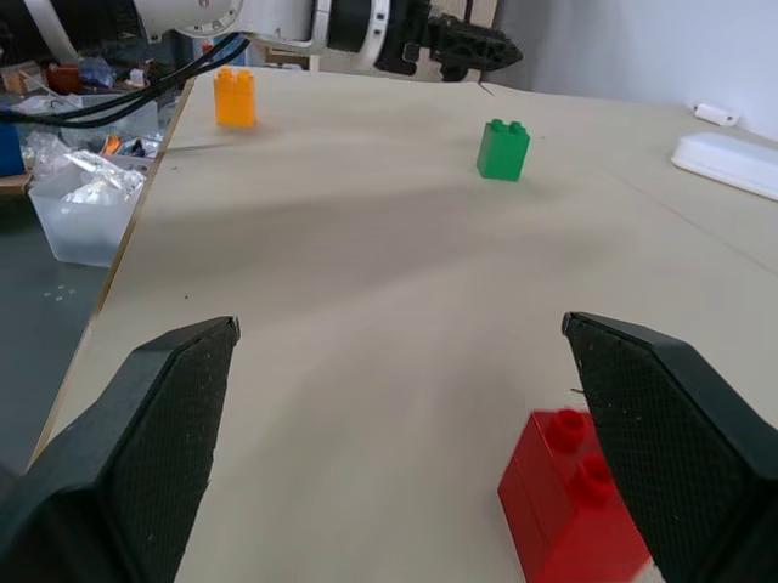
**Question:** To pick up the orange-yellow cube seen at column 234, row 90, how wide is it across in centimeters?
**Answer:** 3

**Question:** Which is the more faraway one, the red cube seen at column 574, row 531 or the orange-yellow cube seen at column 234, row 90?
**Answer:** orange-yellow cube

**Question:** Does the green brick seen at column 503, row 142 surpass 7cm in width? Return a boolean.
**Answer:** false

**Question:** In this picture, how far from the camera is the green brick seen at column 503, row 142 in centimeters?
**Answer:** 39

